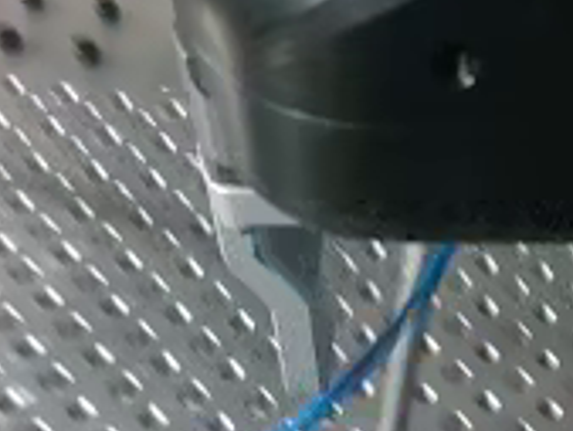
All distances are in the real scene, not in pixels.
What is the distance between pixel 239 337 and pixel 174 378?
0.025m

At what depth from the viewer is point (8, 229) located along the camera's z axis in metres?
0.358

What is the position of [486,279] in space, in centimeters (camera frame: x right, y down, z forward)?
(6.8, 2.2, 34.9)

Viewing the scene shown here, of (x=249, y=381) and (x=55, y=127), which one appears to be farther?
(x=55, y=127)

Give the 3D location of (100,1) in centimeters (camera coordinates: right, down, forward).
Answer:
(-7.6, -8.7, 45.2)

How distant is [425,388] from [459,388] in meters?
0.011

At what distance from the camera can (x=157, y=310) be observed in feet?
1.097

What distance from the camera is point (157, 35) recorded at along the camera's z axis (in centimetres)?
44.1

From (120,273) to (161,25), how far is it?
0.139 meters

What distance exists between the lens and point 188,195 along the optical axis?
37.4cm

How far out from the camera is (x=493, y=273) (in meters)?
0.352

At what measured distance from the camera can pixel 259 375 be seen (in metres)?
0.317

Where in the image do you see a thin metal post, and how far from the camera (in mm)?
(394,422), 271 mm

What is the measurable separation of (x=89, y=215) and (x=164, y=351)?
65 millimetres

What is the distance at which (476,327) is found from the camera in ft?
1.095

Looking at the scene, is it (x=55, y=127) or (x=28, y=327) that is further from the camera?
(x=55, y=127)

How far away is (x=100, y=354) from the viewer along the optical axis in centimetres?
32.4
